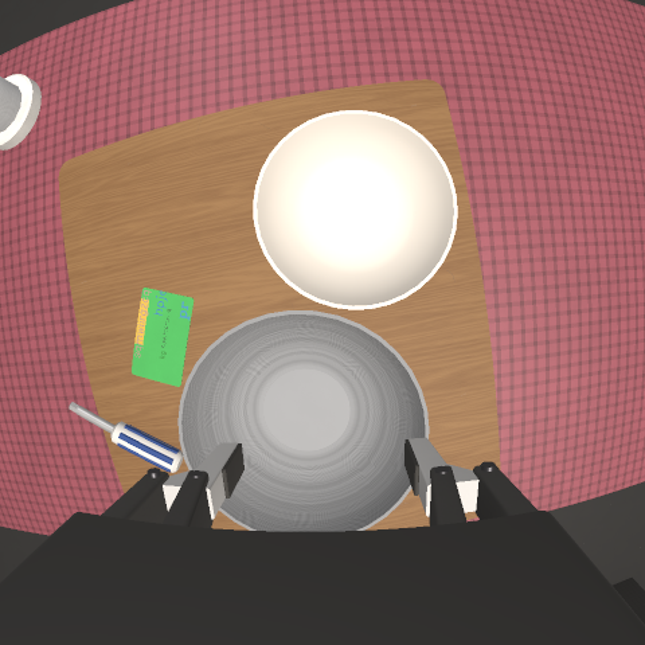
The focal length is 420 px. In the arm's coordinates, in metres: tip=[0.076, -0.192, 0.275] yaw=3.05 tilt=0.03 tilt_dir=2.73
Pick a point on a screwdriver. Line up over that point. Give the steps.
Screwdriver: pixel (136, 441)
Where the gripper would land: (327, 355)
Error right in the image ≈ -0.187 m
Error up in the image ≈ -0.076 m
Image right, in the arm's axes = (cos(yaw), sin(yaw)) = (cos(3.05), sin(3.05)) = (-0.996, 0.091)
Image up, in the arm's axes = (-sin(yaw), cos(yaw)) = (-0.091, -0.996)
Move = error right × image right + error up × image up = -0.187 × (-0.996, 0.091) + (-0.076) × (-0.091, -0.996) = (0.193, 0.059) m
Goal = tip + move = (0.076, -0.192) + (0.193, 0.059) = (0.269, -0.133) m
Distance to move = √(0.193² + 0.059²) = 0.202 m
Lined up before moving (within 0.02 m)? 0.202 ≥ 0.02, so no
